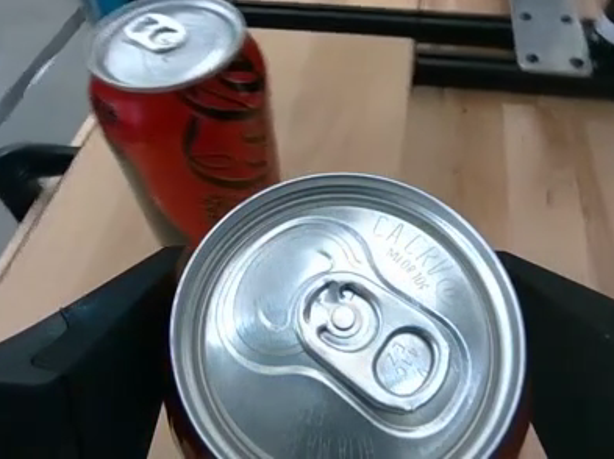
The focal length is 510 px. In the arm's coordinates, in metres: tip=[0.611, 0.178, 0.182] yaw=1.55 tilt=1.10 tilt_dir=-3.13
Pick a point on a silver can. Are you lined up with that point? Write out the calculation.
Silver can: at (350, 336)
Where the gripper would land if lowered straight down: (337, 270)
Error right in the image ≈ 0.001 m
Error up in the image ≈ -0.025 m
Image right, in the arm's axes = (cos(yaw), sin(yaw)) = (cos(1.55), sin(1.55)) = (0.021, 1.000)
Image up, in the arm's axes = (-sin(yaw), cos(yaw)) = (-1.000, 0.021)
Move = error right * image right + error up * image up = 0.001 * (0.021, 1.000) + (-0.025) * (-1.000, 0.021) = (0.025, 0.000) m
New position = tip + move = (0.611, 0.178) + (0.025, 0.000) = (0.636, 0.178) m
Distance to move = sqrt(0.025^2 + 0.000^2) = 0.025 m
Lined up (within 0.02 m)? 0.025 >= 0.02, so no
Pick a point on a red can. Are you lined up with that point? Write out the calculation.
Red can: at (177, 63)
Where the gripper would land if lowered straight down: (337, 270)
Error right in the image ≈ -0.047 m
Error up in the image ≈ 0.081 m
Image right, in the arm's axes = (cos(yaw), sin(yaw)) = (cos(1.55), sin(1.55)) = (0.021, 1.000)
Image up, in the arm's axes = (-sin(yaw), cos(yaw)) = (-1.000, 0.021)
Move = error right * image right + error up * image up = -0.047 * (0.021, 1.000) + 0.081 * (-1.000, 0.021) = (-0.082, -0.045) m
New position = tip + move = (0.611, 0.178) + (-0.082, -0.045) = (0.529, 0.133) m
Distance to move = sqrt((-0.082)^2 + (-0.045)^2) = 0.094 m
Lined up (within 0.02 m)? 0.094 >= 0.02, so no
